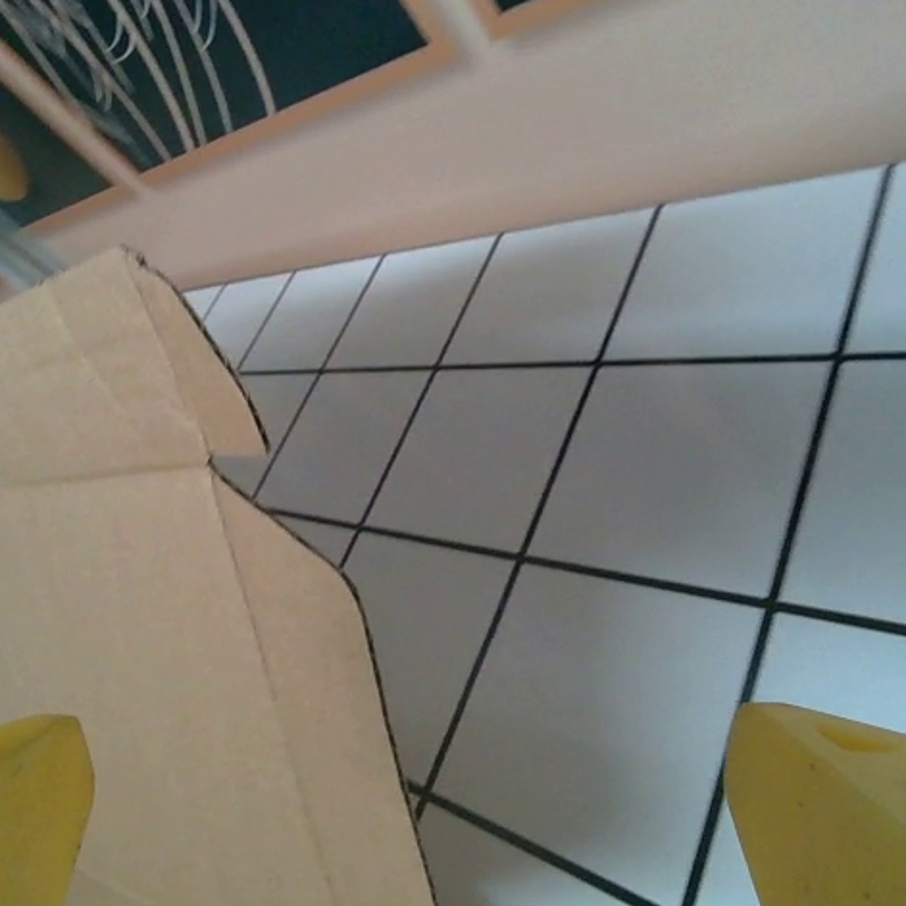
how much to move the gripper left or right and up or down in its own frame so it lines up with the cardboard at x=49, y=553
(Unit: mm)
103 mm to the left, then 50 mm down

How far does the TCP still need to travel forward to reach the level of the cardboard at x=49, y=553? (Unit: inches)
4.8 in

